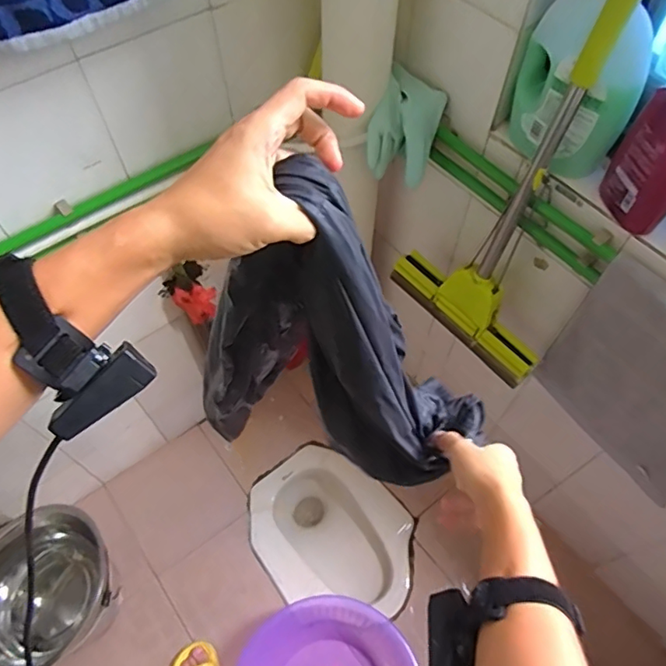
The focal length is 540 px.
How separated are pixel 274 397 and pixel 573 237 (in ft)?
3.287

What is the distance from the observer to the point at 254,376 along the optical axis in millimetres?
567

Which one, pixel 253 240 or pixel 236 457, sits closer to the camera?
pixel 253 240

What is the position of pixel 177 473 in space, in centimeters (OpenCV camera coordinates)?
(-44.5, 40.1, 152.8)

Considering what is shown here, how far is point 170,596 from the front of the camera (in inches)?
53.66

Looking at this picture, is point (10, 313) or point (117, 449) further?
point (117, 449)

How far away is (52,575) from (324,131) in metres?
1.260

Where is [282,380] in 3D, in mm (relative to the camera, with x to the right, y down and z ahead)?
(-151, 139, 1584)

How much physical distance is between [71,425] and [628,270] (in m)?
0.739

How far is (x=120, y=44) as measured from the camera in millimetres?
709

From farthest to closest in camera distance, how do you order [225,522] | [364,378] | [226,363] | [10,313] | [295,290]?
[225,522], [226,363], [364,378], [295,290], [10,313]

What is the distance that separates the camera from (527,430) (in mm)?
1288

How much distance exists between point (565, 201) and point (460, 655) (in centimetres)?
65.0

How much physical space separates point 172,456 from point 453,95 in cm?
120.6

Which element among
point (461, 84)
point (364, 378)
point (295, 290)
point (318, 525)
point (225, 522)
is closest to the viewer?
point (295, 290)

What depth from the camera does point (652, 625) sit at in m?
1.324

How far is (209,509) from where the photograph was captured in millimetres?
1491

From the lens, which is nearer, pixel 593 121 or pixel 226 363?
pixel 226 363

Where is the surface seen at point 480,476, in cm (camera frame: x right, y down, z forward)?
(13.3, 12.9, 48.2)

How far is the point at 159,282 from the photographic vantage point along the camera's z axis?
1083 millimetres

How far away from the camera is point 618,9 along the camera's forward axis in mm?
588

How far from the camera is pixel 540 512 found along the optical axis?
54.84 inches

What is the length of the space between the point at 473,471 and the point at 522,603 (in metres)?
0.139
